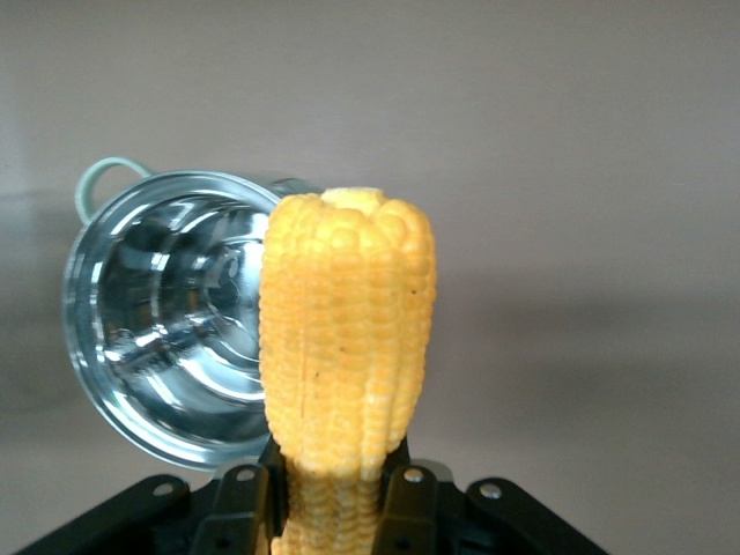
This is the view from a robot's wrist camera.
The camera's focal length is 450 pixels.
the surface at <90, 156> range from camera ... 488 mm
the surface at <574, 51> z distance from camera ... 395 mm
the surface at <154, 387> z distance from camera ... 392 mm
